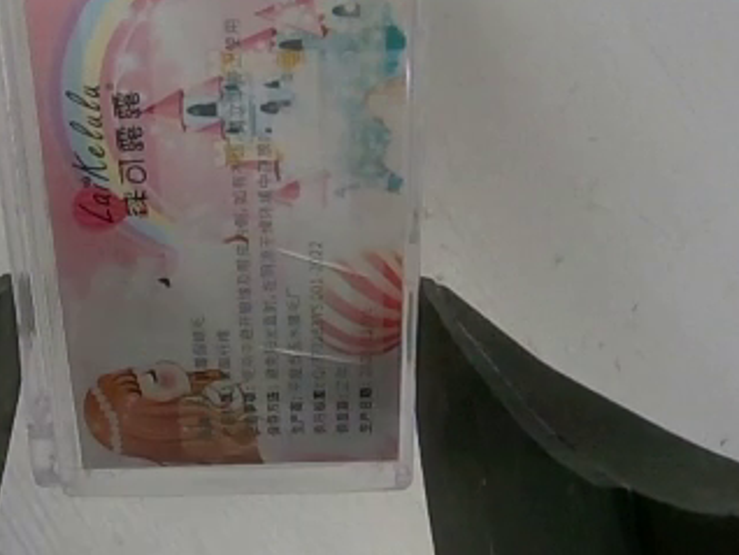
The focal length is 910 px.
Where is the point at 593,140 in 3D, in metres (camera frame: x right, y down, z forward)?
(0.077, -0.048, 0.325)

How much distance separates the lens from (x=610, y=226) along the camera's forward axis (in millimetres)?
324

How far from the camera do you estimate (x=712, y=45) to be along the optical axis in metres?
0.33

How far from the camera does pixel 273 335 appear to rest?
0.440ft

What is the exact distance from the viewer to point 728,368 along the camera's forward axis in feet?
1.08

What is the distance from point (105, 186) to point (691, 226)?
0.25m

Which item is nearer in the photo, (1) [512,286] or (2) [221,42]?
(2) [221,42]

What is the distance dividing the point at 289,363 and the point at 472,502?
37 millimetres

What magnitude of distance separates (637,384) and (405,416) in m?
0.20

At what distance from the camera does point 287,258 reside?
0.424 feet

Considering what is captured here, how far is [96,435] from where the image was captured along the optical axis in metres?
0.14

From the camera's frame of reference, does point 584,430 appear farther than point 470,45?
No

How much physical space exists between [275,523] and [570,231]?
5.52 inches

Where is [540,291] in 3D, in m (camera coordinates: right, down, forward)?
(0.057, 0.004, 0.320)

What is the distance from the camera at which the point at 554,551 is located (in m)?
0.08

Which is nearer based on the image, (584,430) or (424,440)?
(584,430)

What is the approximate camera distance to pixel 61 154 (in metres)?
0.12
